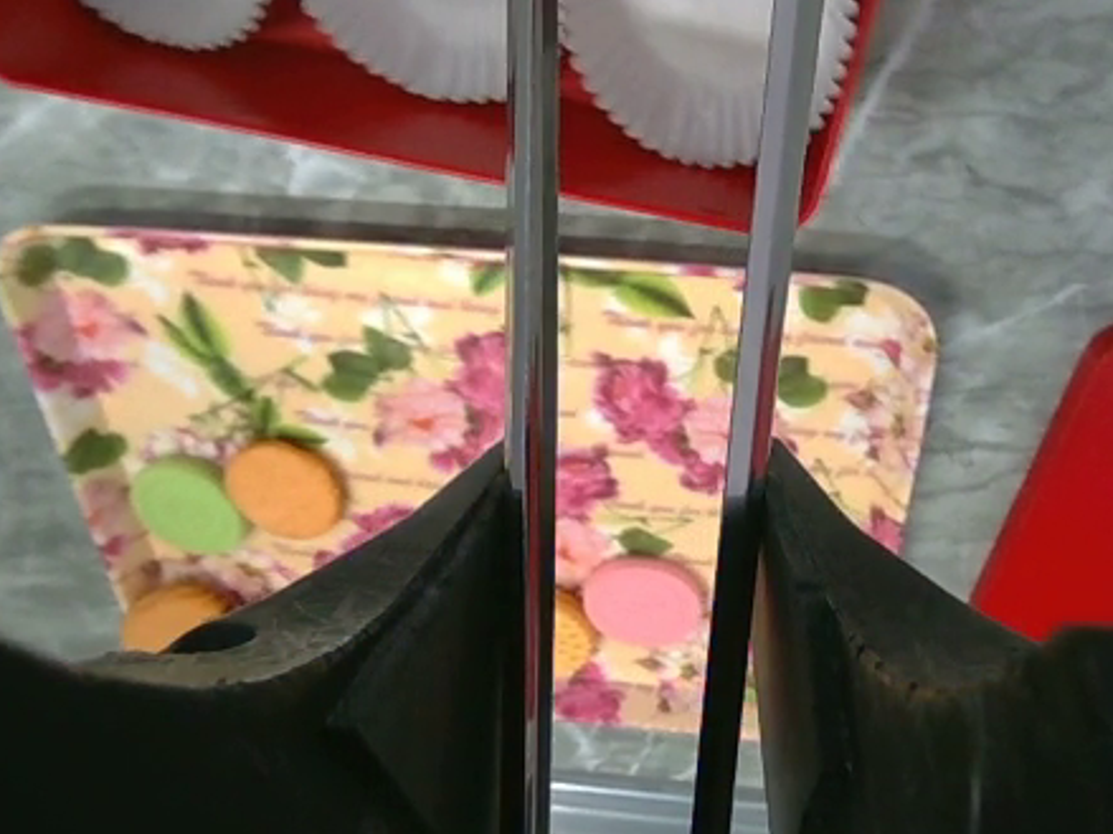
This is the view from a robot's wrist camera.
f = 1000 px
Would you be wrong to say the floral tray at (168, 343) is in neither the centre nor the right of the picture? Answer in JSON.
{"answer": "no"}
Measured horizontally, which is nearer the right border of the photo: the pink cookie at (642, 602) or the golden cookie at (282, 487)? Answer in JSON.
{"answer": "the pink cookie"}
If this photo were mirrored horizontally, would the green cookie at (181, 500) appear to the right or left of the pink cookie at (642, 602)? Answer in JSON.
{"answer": "right"}
